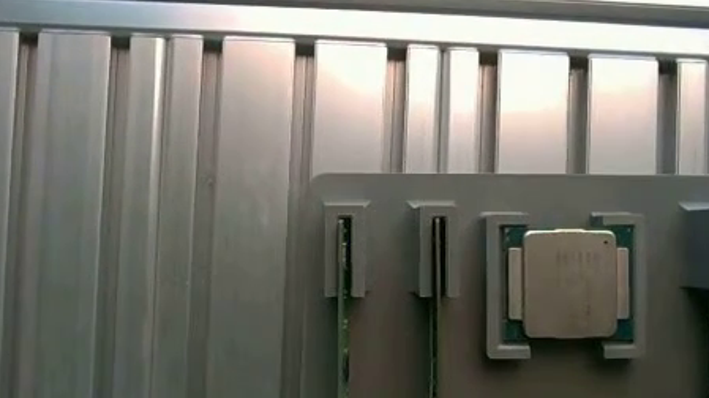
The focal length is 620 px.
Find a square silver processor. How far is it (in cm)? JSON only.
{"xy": [572, 267], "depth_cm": 24.6}
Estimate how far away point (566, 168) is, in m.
0.27
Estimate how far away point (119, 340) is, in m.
0.26
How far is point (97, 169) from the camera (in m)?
0.26
